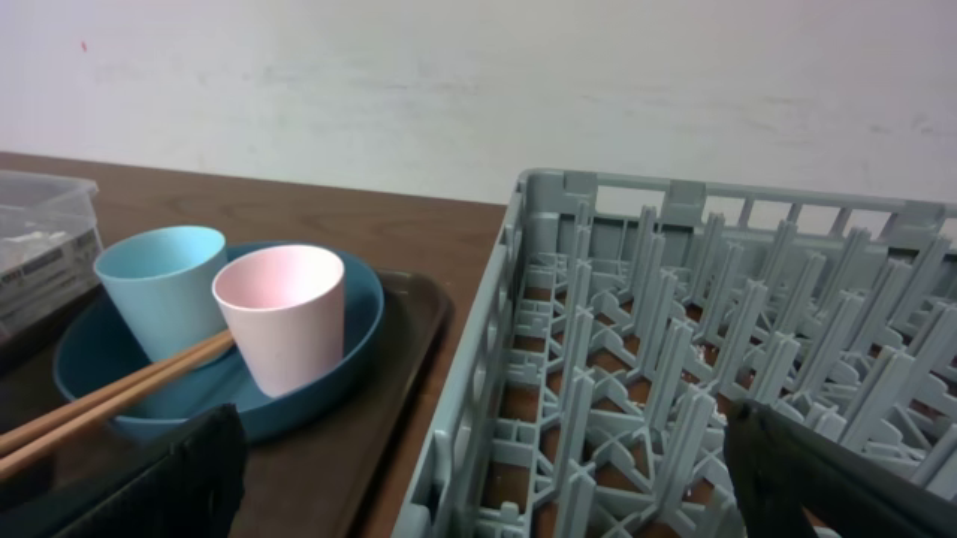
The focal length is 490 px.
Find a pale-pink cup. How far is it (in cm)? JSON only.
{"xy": [277, 289], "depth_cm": 32.4}
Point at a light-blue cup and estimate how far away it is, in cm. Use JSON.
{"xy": [171, 283], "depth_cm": 29.1}
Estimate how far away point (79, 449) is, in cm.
28.7
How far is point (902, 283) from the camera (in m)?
0.392
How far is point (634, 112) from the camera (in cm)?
54.2
